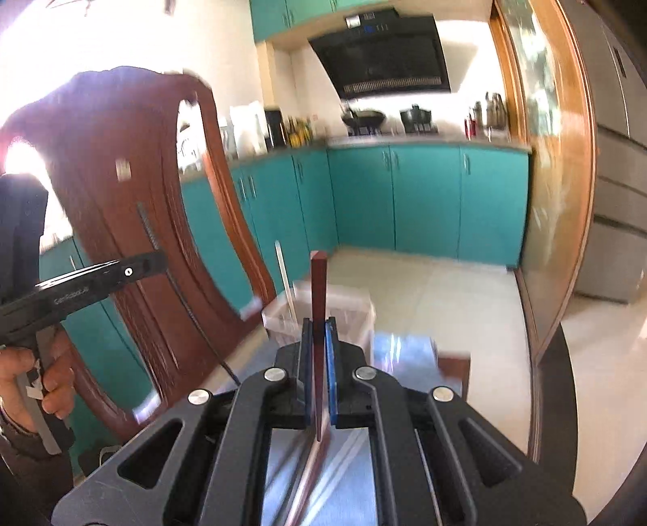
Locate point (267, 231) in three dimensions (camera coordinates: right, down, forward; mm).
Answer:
(-260, -150, 1185)

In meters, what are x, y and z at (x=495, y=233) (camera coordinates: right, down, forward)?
(1.040, -0.175, 1.218)

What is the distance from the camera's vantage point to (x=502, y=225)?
117.0 centimetres

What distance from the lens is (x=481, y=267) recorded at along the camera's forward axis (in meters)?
1.360

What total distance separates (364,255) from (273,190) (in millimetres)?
848

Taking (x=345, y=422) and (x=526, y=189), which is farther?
(x=526, y=189)

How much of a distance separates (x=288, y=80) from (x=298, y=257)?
1.643 m

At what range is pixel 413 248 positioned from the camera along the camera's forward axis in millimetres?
1569

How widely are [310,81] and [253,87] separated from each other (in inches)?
22.06

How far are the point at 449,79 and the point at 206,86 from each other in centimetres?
178.8

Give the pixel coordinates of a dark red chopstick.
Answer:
[318,283]

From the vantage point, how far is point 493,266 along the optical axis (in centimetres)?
130.9

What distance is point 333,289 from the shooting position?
1446mm

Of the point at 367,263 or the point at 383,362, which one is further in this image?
the point at 367,263

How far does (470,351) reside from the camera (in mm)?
866

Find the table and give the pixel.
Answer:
[364, 486]

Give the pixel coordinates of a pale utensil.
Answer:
(284, 275)

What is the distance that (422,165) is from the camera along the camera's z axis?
1.284 meters

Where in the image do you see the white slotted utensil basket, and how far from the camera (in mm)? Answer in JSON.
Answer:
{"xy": [347, 308], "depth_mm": 340}

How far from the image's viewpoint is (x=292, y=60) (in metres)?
1.736

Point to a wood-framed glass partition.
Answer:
(554, 202)

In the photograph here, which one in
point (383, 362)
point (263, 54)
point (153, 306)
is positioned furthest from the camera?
point (263, 54)
